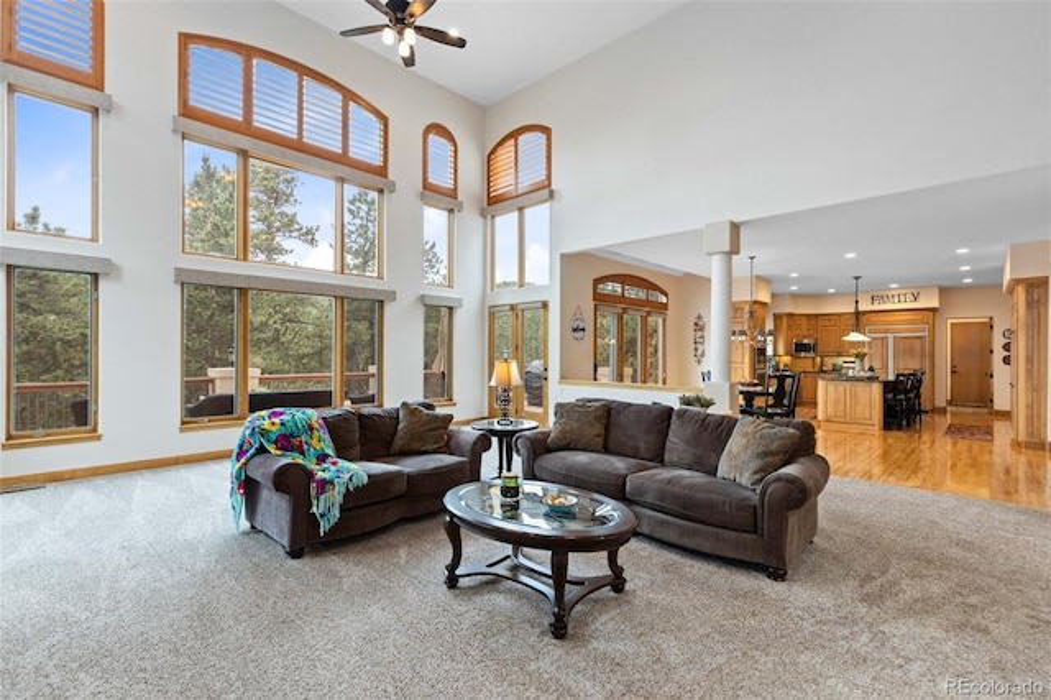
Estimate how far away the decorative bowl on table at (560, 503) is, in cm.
283.2
